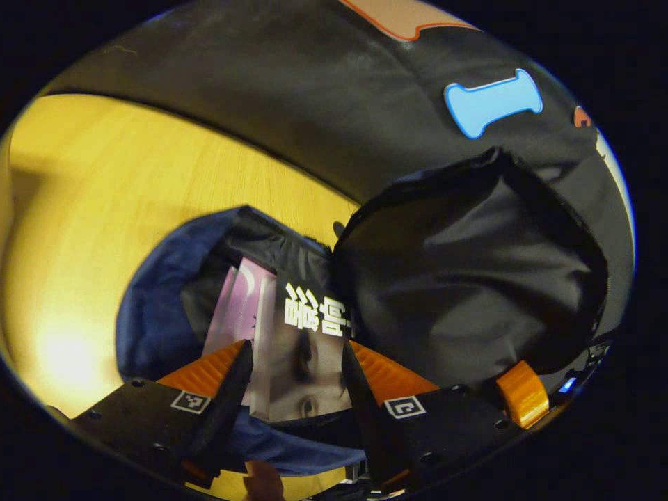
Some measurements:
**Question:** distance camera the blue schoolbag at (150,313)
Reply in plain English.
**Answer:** About 12.4 centimeters from the camera.

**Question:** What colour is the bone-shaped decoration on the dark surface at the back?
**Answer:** Light blue

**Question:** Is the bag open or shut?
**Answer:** The bag is open, with its flap folded back to the right.

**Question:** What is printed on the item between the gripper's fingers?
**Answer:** It shows part of a face with large white characters on a dark background.

